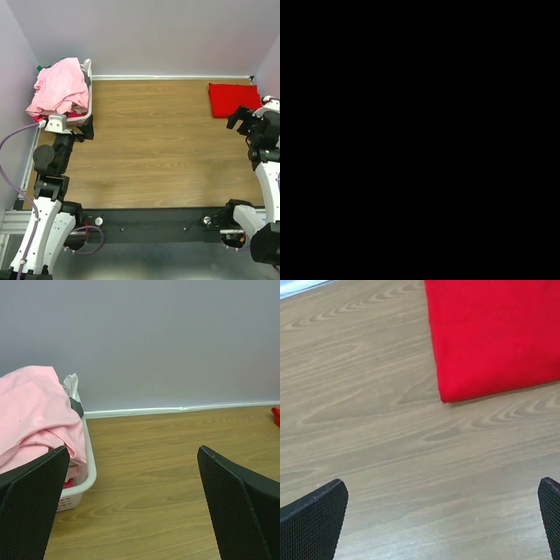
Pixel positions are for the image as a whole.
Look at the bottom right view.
The distance from the fingertips to the folded red shirt at (544,310) is 31.4 cm.
